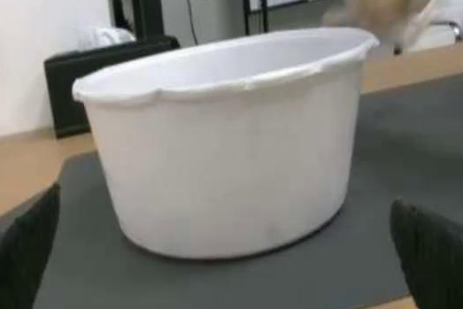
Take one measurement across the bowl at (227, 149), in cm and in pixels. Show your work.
Physical size ~ 17.8 cm
Edge pixels: (104, 173), (355, 125)
Size in pixels = sqrt((355 - 104)**2 + (173 - 125)**2) = 256 px
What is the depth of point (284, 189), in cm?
27.2
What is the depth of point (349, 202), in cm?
33.9
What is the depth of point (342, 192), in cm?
31.8
